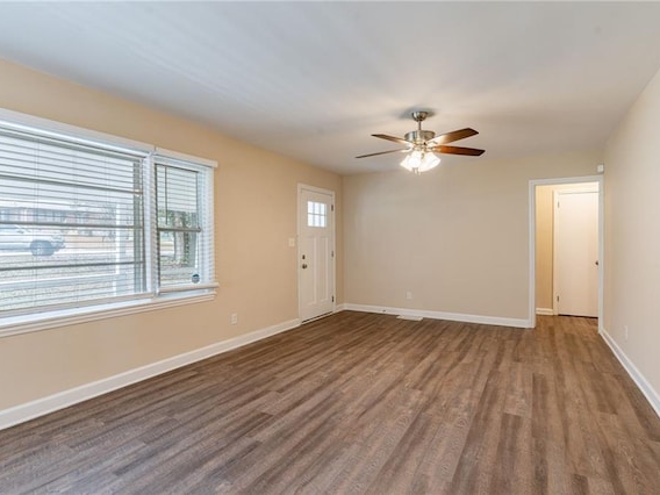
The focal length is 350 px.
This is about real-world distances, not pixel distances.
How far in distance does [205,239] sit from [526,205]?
4272 mm

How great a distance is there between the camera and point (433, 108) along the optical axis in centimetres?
313

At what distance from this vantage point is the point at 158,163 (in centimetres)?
338

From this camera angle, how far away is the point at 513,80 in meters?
2.59

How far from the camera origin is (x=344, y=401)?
273cm

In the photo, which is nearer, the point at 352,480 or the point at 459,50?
the point at 352,480

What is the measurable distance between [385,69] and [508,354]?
3.14 meters

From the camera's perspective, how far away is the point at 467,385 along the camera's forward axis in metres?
3.00

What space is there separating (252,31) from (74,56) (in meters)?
1.26

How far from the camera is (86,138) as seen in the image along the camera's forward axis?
2.83 meters

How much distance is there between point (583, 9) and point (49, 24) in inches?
115

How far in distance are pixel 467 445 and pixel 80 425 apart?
2.53 metres

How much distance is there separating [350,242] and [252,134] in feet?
9.64

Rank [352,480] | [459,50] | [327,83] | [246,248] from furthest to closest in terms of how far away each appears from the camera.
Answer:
[246,248], [327,83], [459,50], [352,480]

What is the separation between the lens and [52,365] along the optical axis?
2.64m

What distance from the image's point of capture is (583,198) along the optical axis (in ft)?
17.8

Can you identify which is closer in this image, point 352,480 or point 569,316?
point 352,480

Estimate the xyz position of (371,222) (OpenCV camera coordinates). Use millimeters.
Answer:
(725, -434, 6127)

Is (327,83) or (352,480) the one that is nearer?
(352,480)

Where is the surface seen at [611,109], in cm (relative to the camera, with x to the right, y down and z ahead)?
(256, -125, 314)

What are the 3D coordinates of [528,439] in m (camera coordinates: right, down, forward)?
(1.23, 1.19, 2.16)

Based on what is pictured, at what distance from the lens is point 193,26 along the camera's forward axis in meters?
2.02

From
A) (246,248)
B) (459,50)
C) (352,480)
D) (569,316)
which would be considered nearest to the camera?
(352,480)
